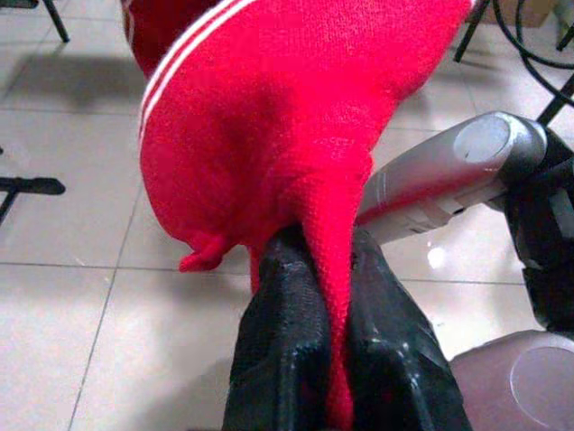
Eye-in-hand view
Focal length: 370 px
Report the depth value at the point at column 310, row 265. Answer: 0.067 m
How far does the point at column 318, row 192 lie from the point of view of this shot? Answer: 0.069 m
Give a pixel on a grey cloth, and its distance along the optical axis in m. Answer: can't see any grey cloth
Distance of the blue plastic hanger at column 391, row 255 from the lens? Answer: not found
Where in the image can you see a red cloth? Answer: column 297, row 135
